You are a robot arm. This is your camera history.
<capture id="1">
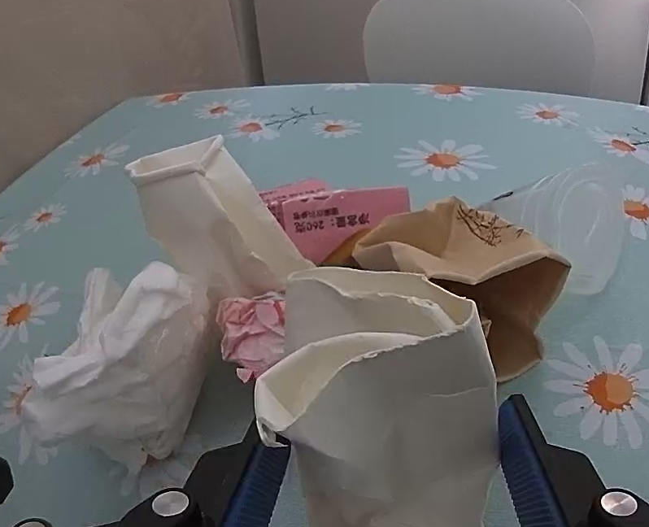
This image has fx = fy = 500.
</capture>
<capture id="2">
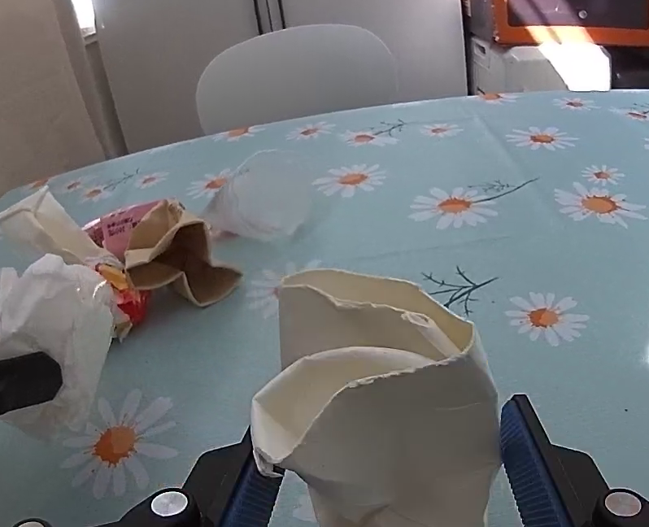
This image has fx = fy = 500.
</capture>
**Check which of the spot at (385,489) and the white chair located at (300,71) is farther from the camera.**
Comparing the white chair located at (300,71) and the spot at (385,489), the more distant object is the white chair located at (300,71).

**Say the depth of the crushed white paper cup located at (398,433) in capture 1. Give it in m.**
The crushed white paper cup located at (398,433) in capture 1 appears at a camera distance of 0.095 m.

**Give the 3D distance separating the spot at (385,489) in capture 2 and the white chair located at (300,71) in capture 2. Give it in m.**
Taking depth into account, the spot at (385,489) in capture 2 and the white chair located at (300,71) in capture 2 are 0.923 m apart.

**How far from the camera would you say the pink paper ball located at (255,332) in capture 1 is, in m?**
From where the picture was taken, the pink paper ball located at (255,332) in capture 1 is about 0.167 m away.

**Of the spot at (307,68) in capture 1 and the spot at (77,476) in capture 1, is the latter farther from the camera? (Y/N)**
N

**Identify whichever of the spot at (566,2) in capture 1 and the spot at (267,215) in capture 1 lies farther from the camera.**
Comparing the spot at (566,2) in capture 1 with the spot at (267,215) in capture 1, the object at greater depth is the spot at (566,2) in capture 1.

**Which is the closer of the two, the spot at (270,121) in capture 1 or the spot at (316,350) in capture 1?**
Comparing how far the spot at (270,121) in capture 1 and the spot at (316,350) in capture 1 are from the camera, the nearer is the spot at (316,350) in capture 1.

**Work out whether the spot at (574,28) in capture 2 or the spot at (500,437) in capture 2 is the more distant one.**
In terms of distance to the camera, between the spot at (574,28) in capture 2 and the spot at (500,437) in capture 2 the larger belongs to the spot at (574,28) in capture 2.

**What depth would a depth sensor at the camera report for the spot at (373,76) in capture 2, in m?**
The spot at (373,76) in capture 2 lies at roughly 0.910 m from the camera.

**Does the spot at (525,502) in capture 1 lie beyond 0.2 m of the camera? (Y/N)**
N

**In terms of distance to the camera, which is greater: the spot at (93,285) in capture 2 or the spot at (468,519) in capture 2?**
From the camera's viewpoint, the farther of the spot at (93,285) in capture 2 and the spot at (468,519) in capture 2 is the spot at (93,285) in capture 2.

